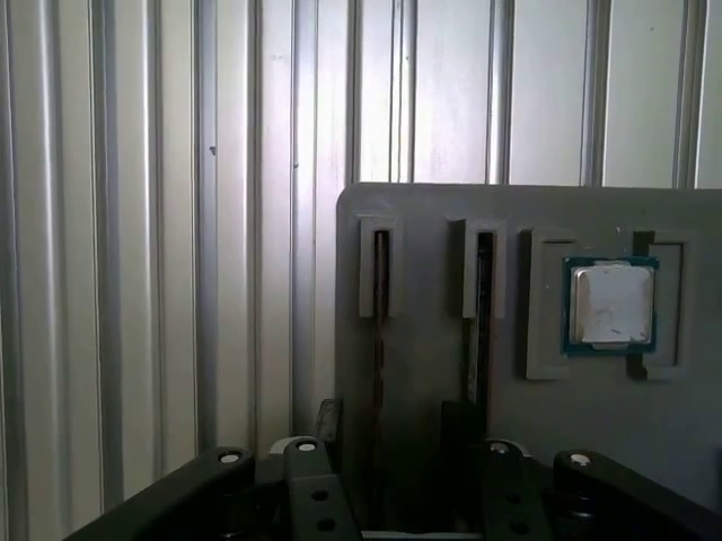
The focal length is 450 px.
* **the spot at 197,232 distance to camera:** 181 millimeters
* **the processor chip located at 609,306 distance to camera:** 166 millimeters
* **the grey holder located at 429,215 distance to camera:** 172 millimeters
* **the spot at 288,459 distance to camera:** 103 millimeters
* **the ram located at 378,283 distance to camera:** 160 millimeters
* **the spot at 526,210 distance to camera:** 173 millimeters
